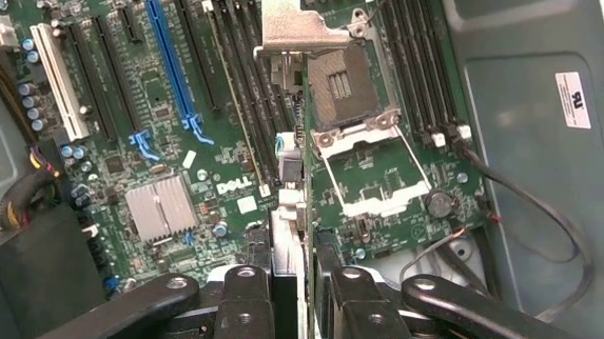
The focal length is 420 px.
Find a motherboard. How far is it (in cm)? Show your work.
Pixel: (148, 90)
Edges: (60, 155), (446, 31)
Apparent size = √((446 - 60)² + (155 - 31)²) = 405 px
Actual size ≈ 30.5 cm
Depth = focal length · actual size / apparent size = 420 · 30.5 / 405 = 31.6 cm
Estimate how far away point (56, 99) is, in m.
0.296
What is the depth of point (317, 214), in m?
0.329
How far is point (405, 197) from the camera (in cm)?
27.6
